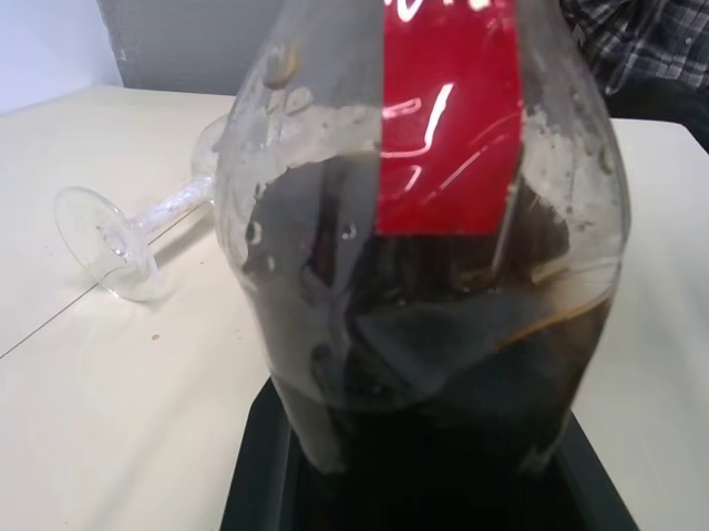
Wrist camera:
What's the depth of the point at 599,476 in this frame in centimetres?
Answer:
Its depth is about 6.6 centimeters.
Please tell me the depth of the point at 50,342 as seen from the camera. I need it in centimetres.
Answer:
Maybe 23.3 centimeters.
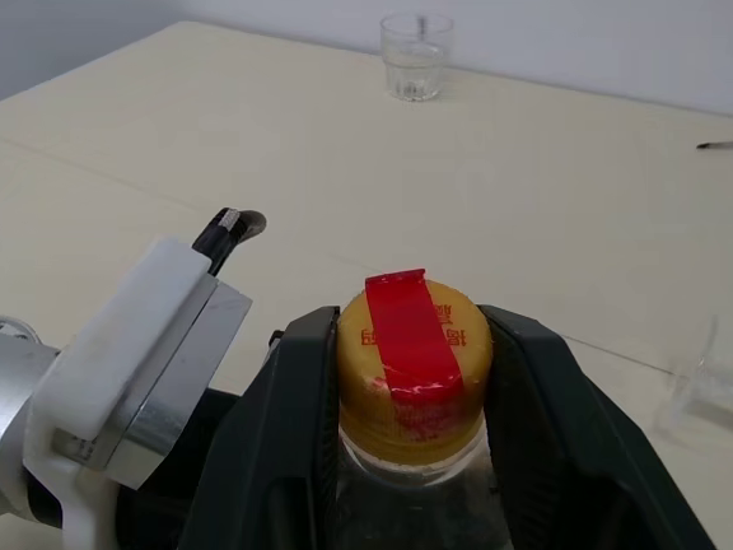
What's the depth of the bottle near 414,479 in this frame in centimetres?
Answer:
Its depth is about 9.1 centimeters.
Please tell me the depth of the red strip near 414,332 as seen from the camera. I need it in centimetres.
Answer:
Maybe 8.4 centimeters.
